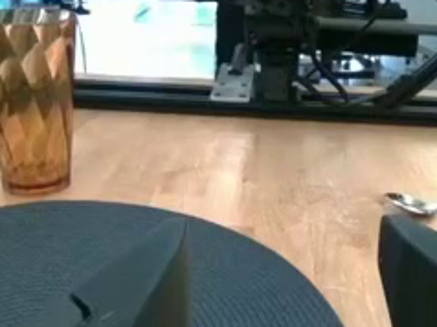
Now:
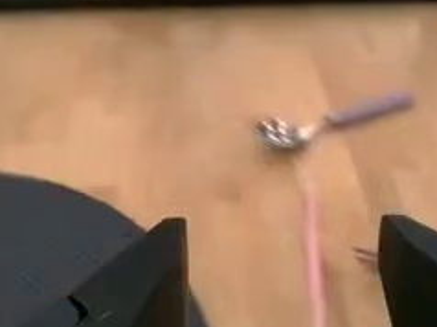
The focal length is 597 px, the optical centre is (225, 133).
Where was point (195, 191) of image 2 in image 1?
[327, 238]
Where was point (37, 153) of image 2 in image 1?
[181, 199]
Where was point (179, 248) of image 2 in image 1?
on the gripper
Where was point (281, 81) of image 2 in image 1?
[404, 173]
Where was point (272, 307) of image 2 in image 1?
out of view
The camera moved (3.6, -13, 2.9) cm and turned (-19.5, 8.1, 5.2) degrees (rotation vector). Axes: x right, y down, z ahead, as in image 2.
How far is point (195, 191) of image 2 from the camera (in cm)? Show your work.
Same point in image 1: (327, 238)
Lens distortion: small
With the camera's turn undone = (327, 238) rotated by (19.5, -8.1, -5.2) degrees = (241, 27)
Disparity in y = 27 - 191 = -164 px
Pixels from centre = 27 - 133 = -106 px
Depth = (focal length · move down - pixels from centre · move ahead) / disparity = (597 · (-13) - (-106) · 2.9) / (-164) = (-7761 - (-307.4)) / (-164) = -7453.6 / (-164) = 45.4 cm
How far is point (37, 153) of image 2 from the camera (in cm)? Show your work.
Same point in image 1: (181, 199)
Lens distortion: small
With the camera's turn undone = (181, 199) rotated by (19.5, -8.1, -5.2) degrees = (89, 0)
Disparity in y = 0 - 153 = -153 px
Pixels from centre = 0 - 133 = -133 px
Depth = (focal length · move down - pixels from centre · move ahead) / disparity = (597 · (-13) - (-133) · 2.9) / (-153) = (-7761 - (-385.7)) / (-153) = -7375.3 / (-153) = 48.2 cm
